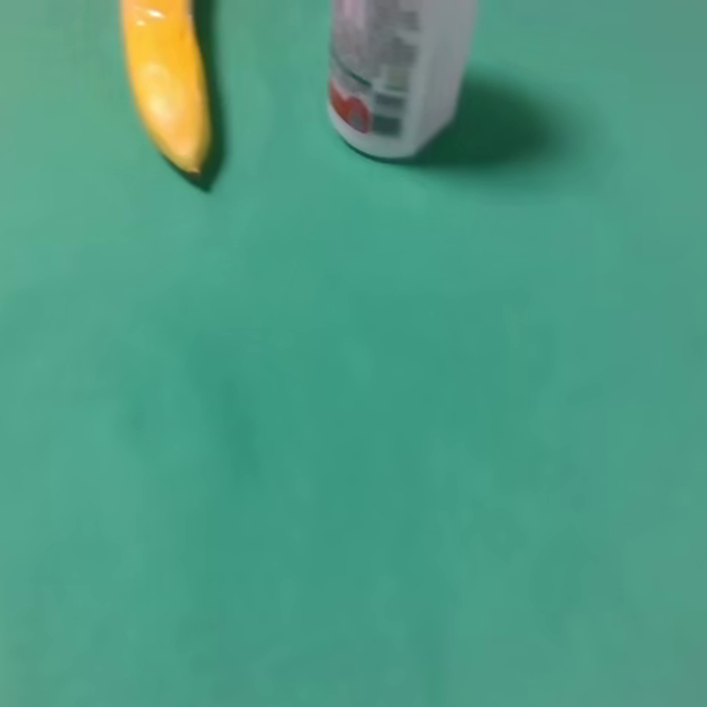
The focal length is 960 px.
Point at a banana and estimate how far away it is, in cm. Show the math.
Location: (166, 78)
Endpoints: (133, 92), (206, 79)
Apparent span = sqrt((206 - 133)^2 + (92 - 79)^2) = 74 px
Real span: about 3.2 cm
Depth = focal length * real span / apparent span = 960 * 3.2 / 74 = 41.5 cm
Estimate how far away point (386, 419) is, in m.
0.374
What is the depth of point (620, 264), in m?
0.411
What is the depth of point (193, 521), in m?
0.353
